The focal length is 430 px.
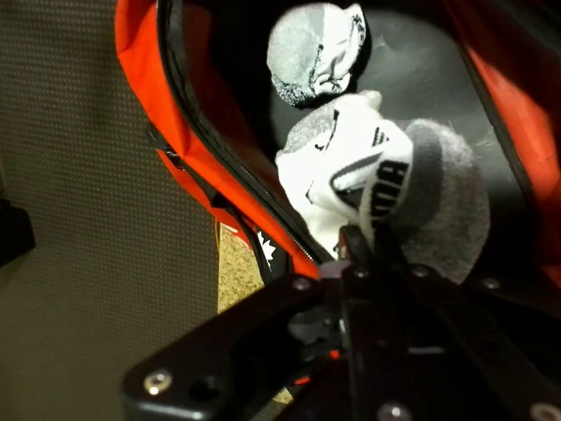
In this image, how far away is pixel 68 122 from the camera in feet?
5.538

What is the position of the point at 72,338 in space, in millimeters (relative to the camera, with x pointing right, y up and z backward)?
(-1011, -624, -2108)

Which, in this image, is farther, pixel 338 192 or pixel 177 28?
pixel 177 28

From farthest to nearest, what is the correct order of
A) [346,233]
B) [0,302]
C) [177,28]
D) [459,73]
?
[0,302]
[459,73]
[177,28]
[346,233]

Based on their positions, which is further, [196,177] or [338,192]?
[196,177]

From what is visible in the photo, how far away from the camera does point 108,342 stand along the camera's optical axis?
80.39 inches

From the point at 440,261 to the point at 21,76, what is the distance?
75.66 inches

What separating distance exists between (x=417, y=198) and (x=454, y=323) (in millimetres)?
74

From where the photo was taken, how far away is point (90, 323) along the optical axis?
2033mm

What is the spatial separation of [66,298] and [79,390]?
563mm

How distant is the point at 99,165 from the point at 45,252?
0.556 meters

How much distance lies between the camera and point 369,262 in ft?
0.452

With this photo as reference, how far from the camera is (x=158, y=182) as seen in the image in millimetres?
1665

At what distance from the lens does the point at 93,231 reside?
6.027 ft

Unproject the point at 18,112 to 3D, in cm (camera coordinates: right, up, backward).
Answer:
(-104.2, 39.1, -173.7)

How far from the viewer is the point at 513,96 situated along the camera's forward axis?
1.255ft

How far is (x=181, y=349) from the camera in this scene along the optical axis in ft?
0.310

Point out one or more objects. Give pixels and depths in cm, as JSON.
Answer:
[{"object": "balled white-and-grey sock", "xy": [317, 52], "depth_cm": 37.3}]
